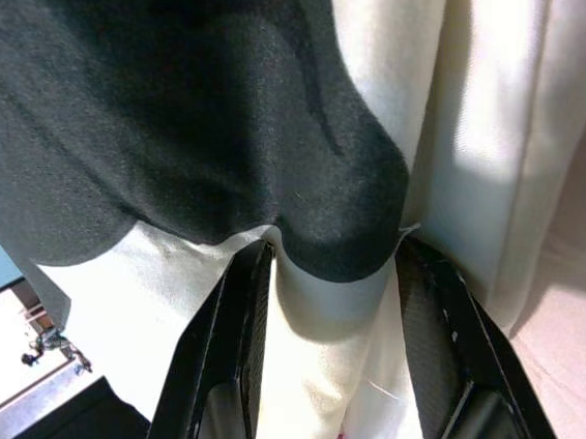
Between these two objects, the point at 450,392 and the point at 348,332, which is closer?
the point at 450,392

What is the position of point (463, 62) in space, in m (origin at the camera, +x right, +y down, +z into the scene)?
(0.027, -0.025, 0.067)

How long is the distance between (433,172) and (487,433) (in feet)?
0.15

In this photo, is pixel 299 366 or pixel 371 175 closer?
pixel 371 175

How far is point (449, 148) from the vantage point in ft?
0.25

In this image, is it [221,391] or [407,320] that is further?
[407,320]

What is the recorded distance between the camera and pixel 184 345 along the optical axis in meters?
0.07

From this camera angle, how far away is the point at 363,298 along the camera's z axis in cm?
9.5

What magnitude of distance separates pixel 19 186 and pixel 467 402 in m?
0.10

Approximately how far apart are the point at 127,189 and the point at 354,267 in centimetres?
4.8

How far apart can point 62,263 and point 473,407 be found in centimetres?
9.9

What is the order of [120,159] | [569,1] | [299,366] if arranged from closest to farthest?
[569,1]
[120,159]
[299,366]

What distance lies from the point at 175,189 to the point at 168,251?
19mm

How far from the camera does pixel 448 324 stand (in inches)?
2.97

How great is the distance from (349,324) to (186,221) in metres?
0.04

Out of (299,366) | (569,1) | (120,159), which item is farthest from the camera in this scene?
(299,366)

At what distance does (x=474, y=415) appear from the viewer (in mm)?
70

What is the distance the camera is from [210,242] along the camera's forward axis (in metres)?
0.10

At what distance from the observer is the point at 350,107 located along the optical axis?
6.5 centimetres

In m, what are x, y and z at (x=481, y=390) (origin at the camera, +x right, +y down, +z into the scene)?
(0.030, 0.027, 0.067)

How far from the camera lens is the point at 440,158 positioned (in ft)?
0.26

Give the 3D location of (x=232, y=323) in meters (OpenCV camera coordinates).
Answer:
(-0.011, 0.018, 0.077)

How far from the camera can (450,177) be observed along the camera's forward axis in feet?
0.26
